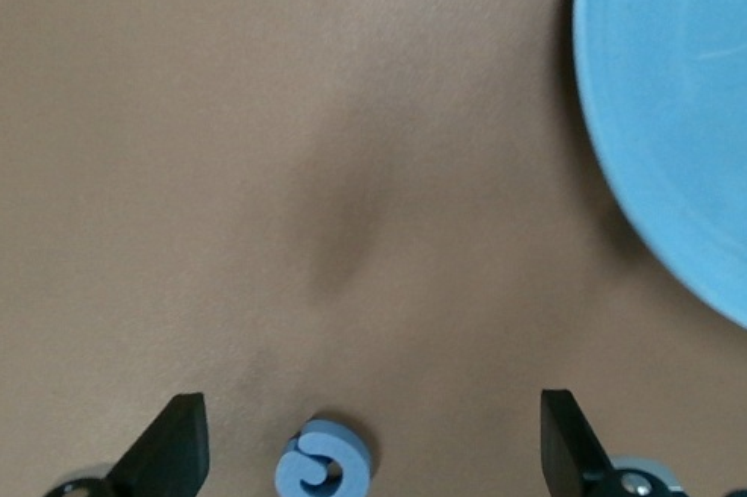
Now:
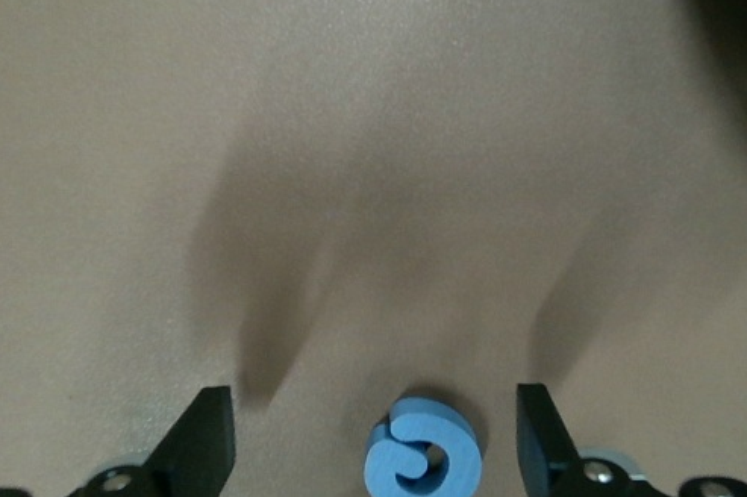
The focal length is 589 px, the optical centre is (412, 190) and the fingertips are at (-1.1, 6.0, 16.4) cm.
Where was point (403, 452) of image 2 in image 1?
[307, 463]
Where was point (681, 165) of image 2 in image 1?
[546, 247]
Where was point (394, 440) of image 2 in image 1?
[300, 452]
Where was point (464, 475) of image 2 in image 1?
[355, 486]
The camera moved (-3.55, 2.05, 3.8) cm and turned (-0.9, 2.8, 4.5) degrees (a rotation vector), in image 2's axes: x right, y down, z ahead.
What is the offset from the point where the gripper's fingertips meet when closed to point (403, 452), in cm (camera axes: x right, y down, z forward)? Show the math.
Match in image 1: (307, 463)
Lens distortion: small
Corrected for the turn = (307, 463) rotated by (0.9, -2.8, -4.5) degrees = (299, 463)
Parallax in x = 299 − 403 = -104 px
Pixels from centre = 299 − 412 = -113 px
Depth = (focal length × move right − pixels from centre × move ahead) / parallax = (589 × (-3.55) − (-113) × 3.8) / (-104) = (-2090.95 − (-429.4)) / (-104) = -1661.55 / (-104) = 16.0 cm
Right of the camera = (x − centre x) × depth / focal length = (403 − 412) × 16.0 / 589 = -0.2 cm
Down from the camera = (y − centre y) × depth / focal length = (452 − 190) × 16.0 / 589 = 7.1 cm
Offset = (right, down, depth) − fingertips = (-0.2, 7.1, 16.0) − (-1.1, 6.0, 16.4) = (0.9, 1.1, -0.4) cm
If I closed now, would that point be between the fingertips? maybe
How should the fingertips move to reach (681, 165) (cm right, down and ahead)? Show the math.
Match in image 1: (546, 247)
Lens distortion: small
Corrected for the turn = (546, 247) rotated by (0.9, -2.8, -4.5) degrees = (520, 228)
Parallax in x = 520 − 681 = -161 px
Pixels from centre = 520 − 412 = 108 px
Depth = (focal length × move right − pixels from centre × move ahead) / parallax = (589 × (-3.55) − 108 × 3.8) / (-161) = (-2090.95 − 410.4) / (-161) = -2501.35 / (-161) = 15.5 cm
Right of the camera = (x − centre x) × depth / focal length = (681 − 412) × 15.5 / 589 = 7.1 cm
Down from the camera = (y − centre y) × depth / focal length = (165 − 190) × 15.5 / 589 = -0.7 cm
Offset = (right, down, depth) − fingertips = (7.1, -0.7, 15.5) − (-1.1, 6.0, 16.4) = (8.2, -6.7, -0.9) cm
If I closed now, would that point be between the fingertips? no
